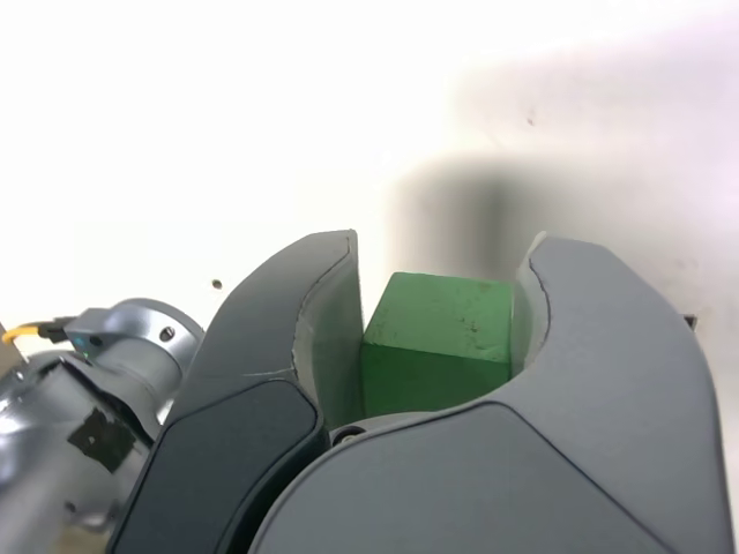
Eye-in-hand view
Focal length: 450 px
The 3D distance between pixel (555, 105) and pixel (271, 371) comes to nine inches.
Going straight from pixel (558, 67) to pixel (166, 94) covers nine inches.
In the real scene, pixel (650, 28) and pixel (497, 162) are separated by four inches, point to point.
For pixel (271, 371) versus pixel (616, 215), the deeper object is pixel (616, 215).
Pixel (555, 105) appears at a camera distance of nine inches.
